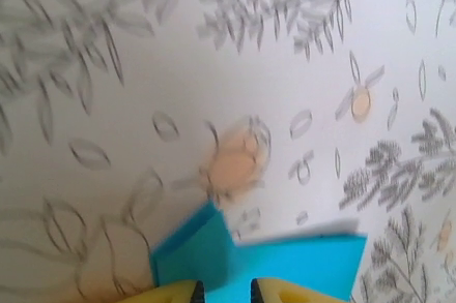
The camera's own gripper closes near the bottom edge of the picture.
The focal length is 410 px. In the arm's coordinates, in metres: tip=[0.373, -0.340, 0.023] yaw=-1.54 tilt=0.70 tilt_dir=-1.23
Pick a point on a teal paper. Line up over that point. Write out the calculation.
Teal paper: at (200, 252)
Going straight down, the gripper lands at: (213, 285)
Offset right in the picture ~ -0.004 m
Offset up in the picture ~ 0.010 m
Picture right, in the arm's axes = (cos(yaw), sin(yaw)) = (cos(-1.54), sin(-1.54)) = (0.031, -1.000)
Picture up, in the arm's axes = (-sin(yaw), cos(yaw)) = (1.000, 0.031)
Move = offset right * picture right + offset up * picture up = -0.004 * (0.031, -1.000) + 0.010 * (1.000, 0.031) = (0.010, 0.004) m
New position = tip + move = (0.373, -0.340) + (0.010, 0.004) = (0.383, -0.336) m
Length of the move = sqrt(0.010**2 + 0.004**2) = 0.011 m
Lined up already (within 0.02 m)? 0.011 < 0.02, so yes
